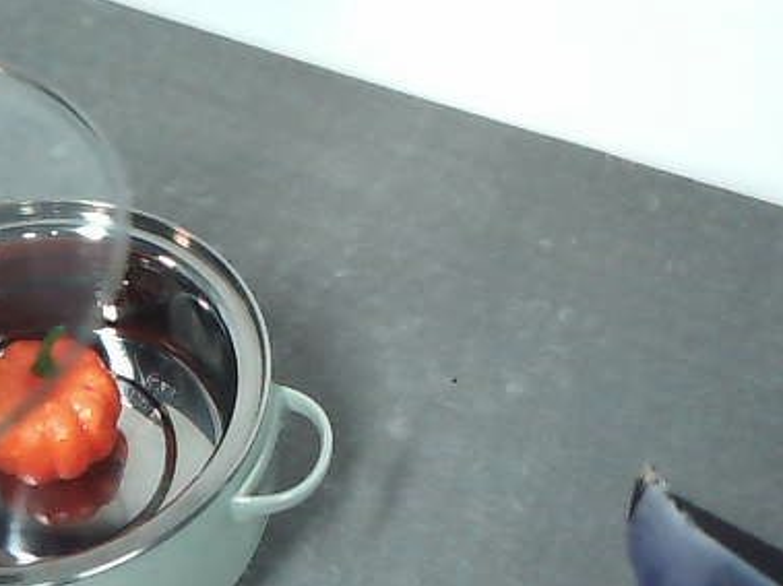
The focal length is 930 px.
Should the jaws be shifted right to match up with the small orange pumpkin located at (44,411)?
No.
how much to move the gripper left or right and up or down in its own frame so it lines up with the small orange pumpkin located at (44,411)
Left: 13.3 centimeters, down: 14.2 centimeters.
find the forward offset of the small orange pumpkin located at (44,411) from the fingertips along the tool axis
Approximately 31.1 centimeters.
